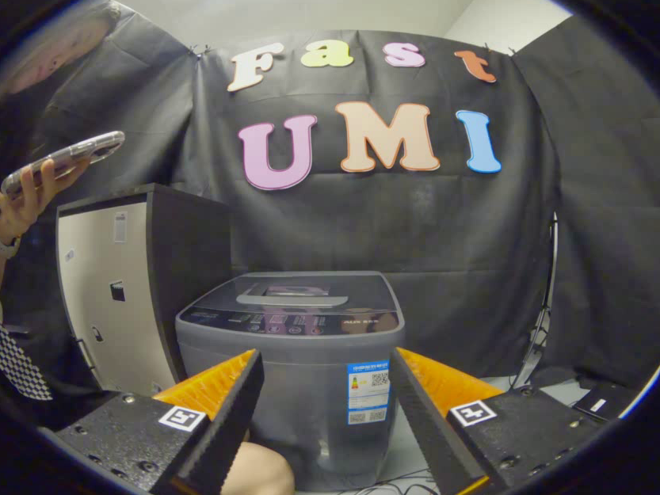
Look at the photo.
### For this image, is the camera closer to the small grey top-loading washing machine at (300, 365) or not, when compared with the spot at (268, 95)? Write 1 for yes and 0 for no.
1

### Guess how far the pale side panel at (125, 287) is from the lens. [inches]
14

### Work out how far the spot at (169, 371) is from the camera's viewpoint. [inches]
14

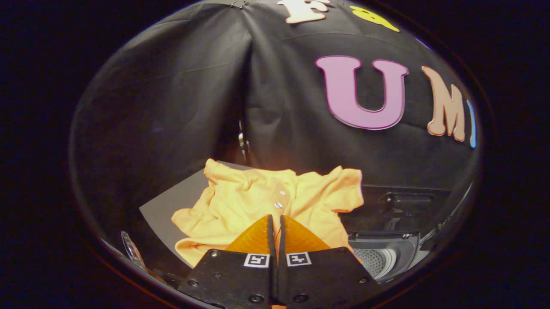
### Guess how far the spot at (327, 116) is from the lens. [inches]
18

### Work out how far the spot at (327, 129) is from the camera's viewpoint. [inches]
19

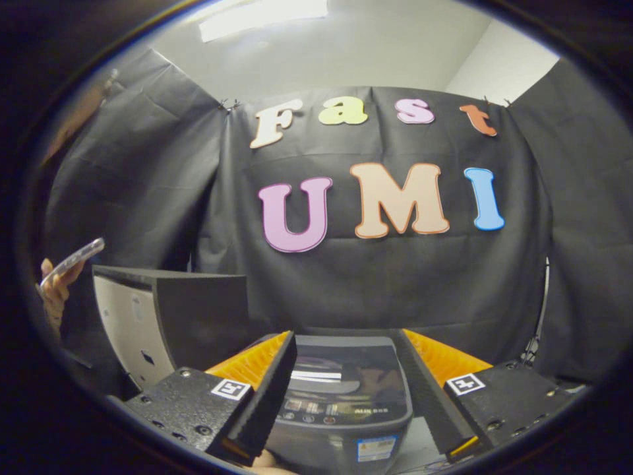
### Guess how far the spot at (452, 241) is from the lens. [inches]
25

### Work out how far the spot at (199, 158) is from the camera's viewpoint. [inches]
33

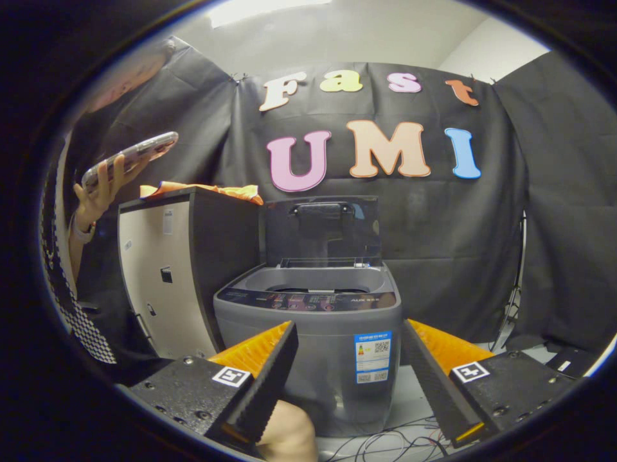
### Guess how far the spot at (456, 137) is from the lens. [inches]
27

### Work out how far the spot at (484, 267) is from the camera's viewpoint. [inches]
27

